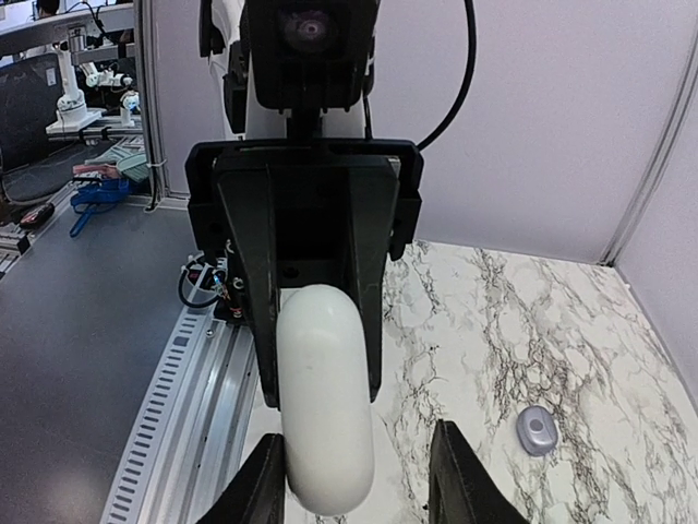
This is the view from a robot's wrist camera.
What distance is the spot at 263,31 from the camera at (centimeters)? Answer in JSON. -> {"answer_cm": 8.8}
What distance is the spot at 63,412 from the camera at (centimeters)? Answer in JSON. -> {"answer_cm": 33.6}
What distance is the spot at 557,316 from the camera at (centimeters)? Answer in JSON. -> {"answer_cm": 55.5}
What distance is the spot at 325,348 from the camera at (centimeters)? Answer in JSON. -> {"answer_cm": 9.3}
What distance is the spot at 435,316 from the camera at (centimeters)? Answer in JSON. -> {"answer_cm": 53.2}
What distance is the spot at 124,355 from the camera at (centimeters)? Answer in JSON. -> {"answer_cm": 41.6}
